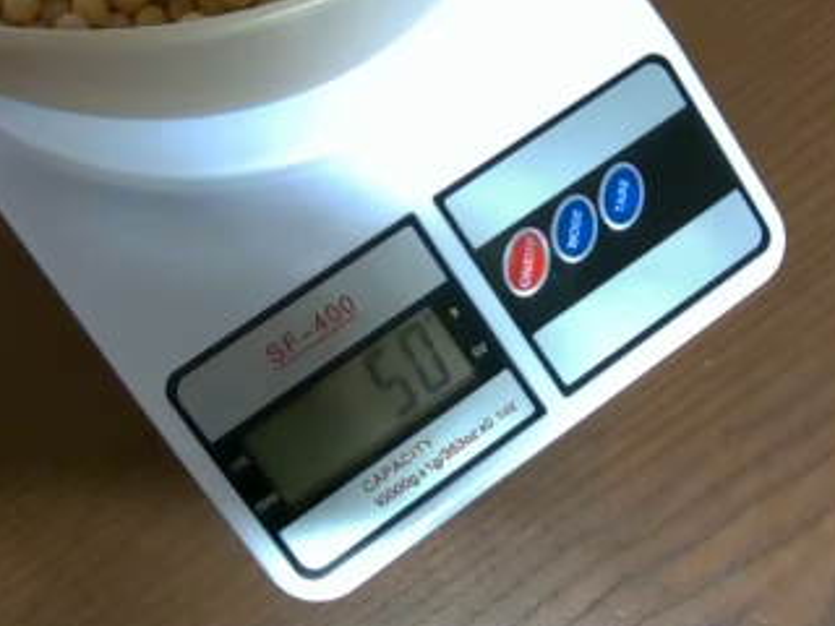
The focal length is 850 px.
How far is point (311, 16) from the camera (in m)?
0.106
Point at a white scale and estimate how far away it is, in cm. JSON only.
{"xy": [377, 267], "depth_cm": 19.2}
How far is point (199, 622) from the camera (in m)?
0.198
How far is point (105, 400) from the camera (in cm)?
19.9
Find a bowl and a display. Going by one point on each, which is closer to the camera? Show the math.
Bowl: pixel (220, 63), depth ≈ 10.9 cm
Display: pixel (387, 389), depth ≈ 19.3 cm
Depths: 10.9 < 19.3
Closer to the camera: bowl
